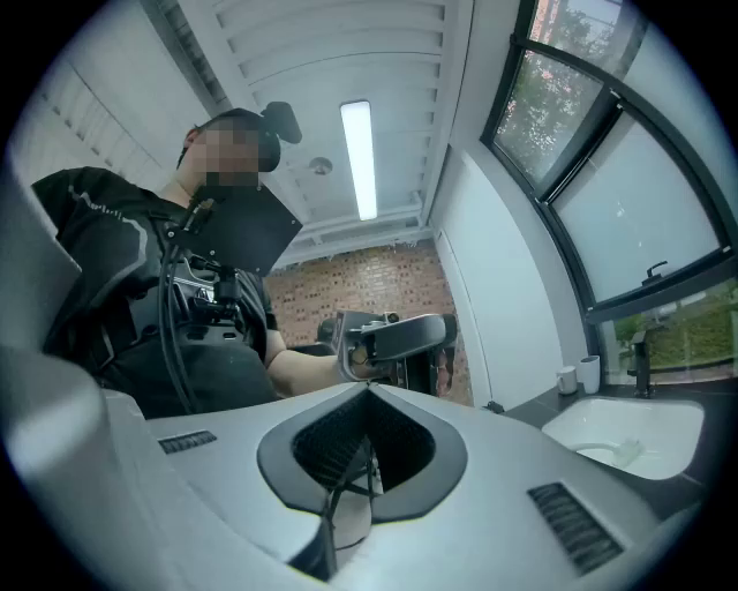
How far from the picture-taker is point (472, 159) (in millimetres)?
1207

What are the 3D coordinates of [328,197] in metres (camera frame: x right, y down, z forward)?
(-0.542, -1.371, 2.248)

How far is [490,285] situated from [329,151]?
2.224 m

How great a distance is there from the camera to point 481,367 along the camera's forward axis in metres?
1.720

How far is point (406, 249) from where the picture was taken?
8.776ft

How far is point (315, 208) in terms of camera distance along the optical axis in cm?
237.2

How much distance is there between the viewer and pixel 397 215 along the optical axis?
2411mm

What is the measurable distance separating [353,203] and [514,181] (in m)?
2.007

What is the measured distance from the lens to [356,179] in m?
1.531

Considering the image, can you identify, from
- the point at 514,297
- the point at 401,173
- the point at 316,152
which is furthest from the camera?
the point at 401,173

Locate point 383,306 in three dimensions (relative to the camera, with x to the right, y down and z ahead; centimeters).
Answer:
(23.6, 15.7, 244.6)

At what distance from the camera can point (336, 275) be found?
2663 mm

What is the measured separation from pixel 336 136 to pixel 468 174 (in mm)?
1428

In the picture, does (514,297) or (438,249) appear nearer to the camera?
(514,297)

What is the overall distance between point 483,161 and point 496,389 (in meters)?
2.214

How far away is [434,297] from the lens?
2.397m

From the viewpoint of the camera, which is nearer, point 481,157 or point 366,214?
point 481,157

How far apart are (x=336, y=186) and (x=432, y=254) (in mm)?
1730

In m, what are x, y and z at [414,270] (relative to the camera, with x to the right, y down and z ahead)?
(0.718, -0.370, 2.555)

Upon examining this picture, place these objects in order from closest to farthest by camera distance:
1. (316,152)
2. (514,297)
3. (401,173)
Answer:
(514,297) → (316,152) → (401,173)

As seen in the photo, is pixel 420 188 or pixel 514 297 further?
pixel 420 188

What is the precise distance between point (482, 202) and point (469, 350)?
170.1 cm

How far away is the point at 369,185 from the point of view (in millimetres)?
1621
